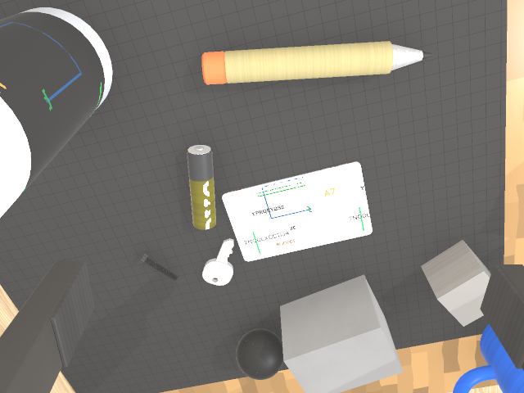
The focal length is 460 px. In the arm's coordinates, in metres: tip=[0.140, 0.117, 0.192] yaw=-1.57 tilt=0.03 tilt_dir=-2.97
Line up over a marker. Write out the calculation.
Marker: pixel (307, 62)
Going straight down, the gripper lands at: (272, 107)
Error right in the image ≈ 0.016 m
Error up in the image ≈ 0.028 m
Image right, in the arm's axes = (cos(yaw), sin(yaw)) = (cos(-1.57), sin(-1.57)) = (0.001, -1.000)
Image up, in the arm's axes = (-sin(yaw), cos(yaw)) = (1.000, 0.001)
Move = error right × image right + error up × image up = 0.016 × (0.001, -1.000) + 0.028 × (1.000, 0.001) = (0.028, -0.016) m
New position = tip + move = (0.140, 0.117) + (0.028, -0.016) = (0.168, 0.101) m
Distance to move = √(0.028² + (-0.016)²) = 0.032 m
Lined up before the move (within 0.02 m)? 0.032 ≥ 0.02, so no
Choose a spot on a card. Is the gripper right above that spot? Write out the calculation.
Card: pixel (300, 212)
Going straight down, the gripper lands at: (272, 107)
Error right in the image ≈ 0.019 m
Error up in the image ≈ -0.068 m
Image right, in the arm's axes = (cos(yaw), sin(yaw)) = (cos(-1.57), sin(-1.57)) = (0.001, -1.000)
Image up, in the arm's axes = (-sin(yaw), cos(yaw)) = (1.000, 0.001)
Move = error right × image right + error up × image up = 0.019 × (0.001, -1.000) + (-0.068) × (1.000, 0.001) = (-0.068, -0.019) m
New position = tip + move = (0.140, 0.117) + (-0.068, -0.019) = (0.072, 0.098) m
Distance to move = √((-0.068)² + (-0.019)²) = 0.071 m
Lined up (within 0.02 m)? 0.071 ≥ 0.02, so no
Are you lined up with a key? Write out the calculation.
Key: pixel (219, 265)
Going straight down, the gripper lands at: (272, 107)
Error right in the image ≈ -0.032 m
Error up in the image ≈ -0.109 m
Image right, in the arm's axes = (cos(yaw), sin(yaw)) = (cos(-1.57), sin(-1.57)) = (0.001, -1.000)
Image up, in the arm's axes = (-sin(yaw), cos(yaw)) = (1.000, 0.001)
Move = error right × image right + error up × image up = -0.032 × (0.001, -1.000) + (-0.109) × (1.000, 0.001) = (-0.109, 0.032) m
New position = tip + move = (0.140, 0.117) + (-0.109, 0.032) = (0.031, 0.149) m
Distance to move = √((-0.109)² + 0.032²) = 0.114 m
Lined up (within 0.02 m)? 0.114 ≥ 0.02, so no
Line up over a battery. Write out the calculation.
Battery: pixel (201, 186)
Going straight down, the gripper lands at: (272, 107)
Error right in the image ≈ -0.040 m
Error up in the image ≈ -0.043 m
Image right, in the arm's axes = (cos(yaw), sin(yaw)) = (cos(-1.57), sin(-1.57)) = (0.001, -1.000)
Image up, in the arm's axes = (-sin(yaw), cos(yaw)) = (1.000, 0.001)
Move = error right × image right + error up × image up = -0.040 × (0.001, -1.000) + (-0.043) × (1.000, 0.001) = (-0.043, 0.040) m
New position = tip + move = (0.140, 0.117) + (-0.043, 0.040) = (0.097, 0.157) m
Distance to move = √((-0.043)² + 0.040²) = 0.059 m
Lined up before the move (within 0.02 m)? 0.059 ≥ 0.02, so no
